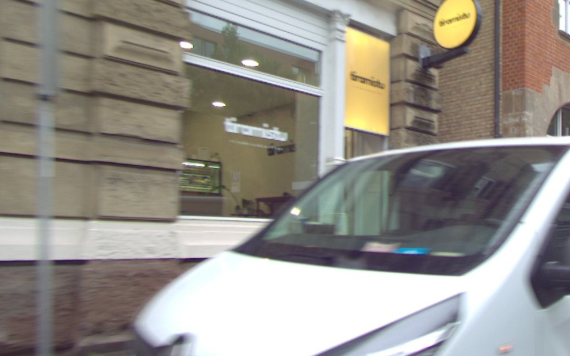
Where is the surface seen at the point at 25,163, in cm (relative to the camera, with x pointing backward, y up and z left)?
(-536, 10, 223)

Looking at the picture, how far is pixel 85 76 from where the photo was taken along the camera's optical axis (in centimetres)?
574

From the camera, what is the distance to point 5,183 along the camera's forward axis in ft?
17.3

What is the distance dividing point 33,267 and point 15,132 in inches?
44.6

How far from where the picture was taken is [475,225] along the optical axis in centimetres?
243

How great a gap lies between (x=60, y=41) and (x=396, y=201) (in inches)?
94.4

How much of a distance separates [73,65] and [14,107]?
0.64 m

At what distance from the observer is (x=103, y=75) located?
5707 mm

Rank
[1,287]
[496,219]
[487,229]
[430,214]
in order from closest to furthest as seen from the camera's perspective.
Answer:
1. [496,219]
2. [487,229]
3. [430,214]
4. [1,287]

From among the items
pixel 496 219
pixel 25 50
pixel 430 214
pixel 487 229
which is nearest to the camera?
pixel 496 219

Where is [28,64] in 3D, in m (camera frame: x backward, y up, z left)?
(-5.47, 0.95, 2.22)

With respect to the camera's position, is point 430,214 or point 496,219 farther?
point 430,214

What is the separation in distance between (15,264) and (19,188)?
63 cm

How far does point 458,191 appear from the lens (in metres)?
4.00

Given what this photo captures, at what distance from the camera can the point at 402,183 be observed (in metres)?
4.14

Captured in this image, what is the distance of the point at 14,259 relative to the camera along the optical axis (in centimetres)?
524

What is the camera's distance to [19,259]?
17.3 ft

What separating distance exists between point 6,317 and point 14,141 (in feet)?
4.78

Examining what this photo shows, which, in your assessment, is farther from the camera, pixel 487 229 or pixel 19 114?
pixel 19 114

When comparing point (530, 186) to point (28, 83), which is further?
point (28, 83)

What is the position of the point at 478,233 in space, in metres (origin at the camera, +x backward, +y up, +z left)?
(-2.39, -0.23, -0.85)

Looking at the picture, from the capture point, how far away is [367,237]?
2.92 m

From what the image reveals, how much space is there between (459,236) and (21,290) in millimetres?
4197
